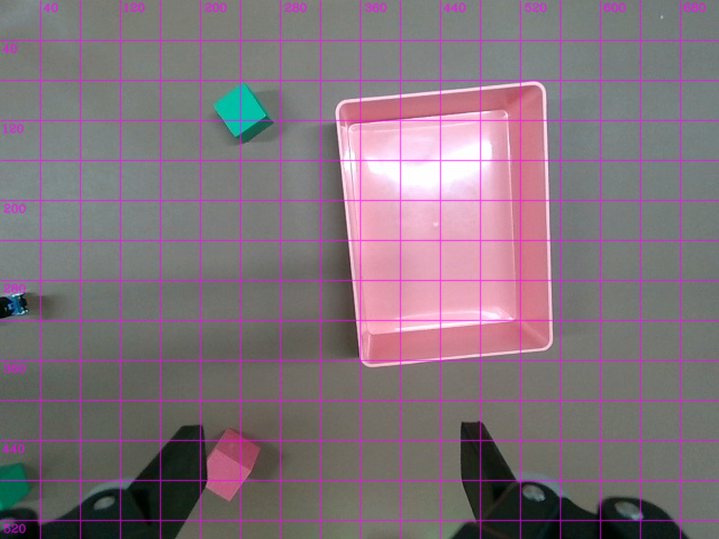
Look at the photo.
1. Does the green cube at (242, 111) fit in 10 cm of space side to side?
Yes.
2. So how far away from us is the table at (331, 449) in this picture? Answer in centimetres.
Approximately 66.7 cm.
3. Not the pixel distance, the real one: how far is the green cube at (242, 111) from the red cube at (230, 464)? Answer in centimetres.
Approximately 47.7 cm.
